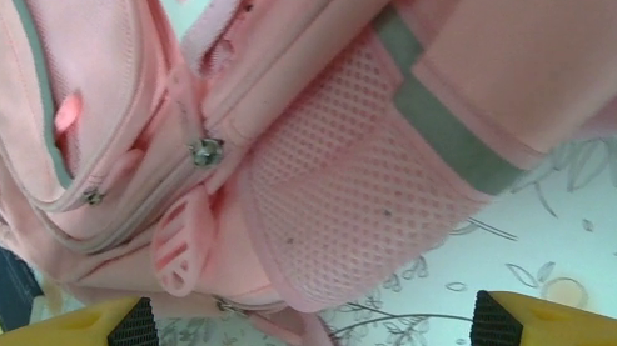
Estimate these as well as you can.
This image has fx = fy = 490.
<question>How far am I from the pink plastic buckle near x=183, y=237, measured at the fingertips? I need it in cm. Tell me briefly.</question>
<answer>10.0 centimeters, roughly.</answer>
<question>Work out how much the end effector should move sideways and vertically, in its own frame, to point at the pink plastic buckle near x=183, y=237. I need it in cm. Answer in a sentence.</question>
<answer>It's 4.7 centimeters to the left and 4.1 centimeters down in the gripper's frame.</answer>
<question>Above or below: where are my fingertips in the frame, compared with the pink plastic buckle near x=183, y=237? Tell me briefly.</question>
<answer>The fingertips appear below the pink plastic buckle near x=183, y=237 in the frame.</answer>
